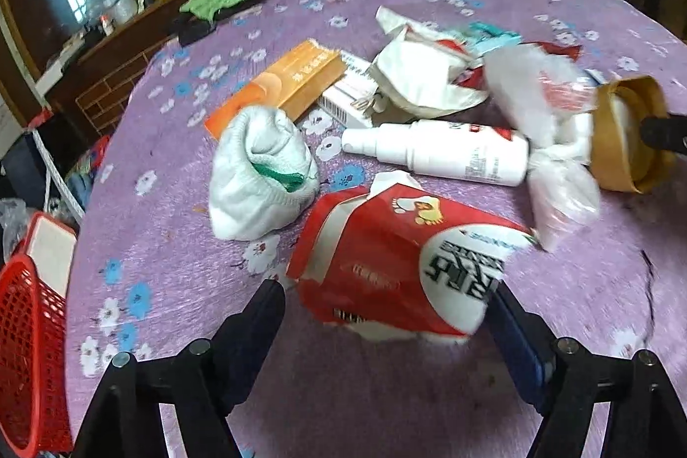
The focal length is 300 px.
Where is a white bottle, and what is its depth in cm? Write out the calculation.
Pixel: (439, 148)
Edges: (431, 175), (438, 121)
Size in the image = √((438 − 431)² + (175 − 121)²) = 54 px
Real size ≈ 2.9 cm
Distance from the camera = focal length × real size / size in the image = 300 × 2.9 / 54 = 16.1 cm
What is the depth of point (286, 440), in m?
0.10
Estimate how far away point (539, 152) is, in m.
0.13
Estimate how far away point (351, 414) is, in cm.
10.2
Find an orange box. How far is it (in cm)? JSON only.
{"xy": [291, 84], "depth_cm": 18.2}
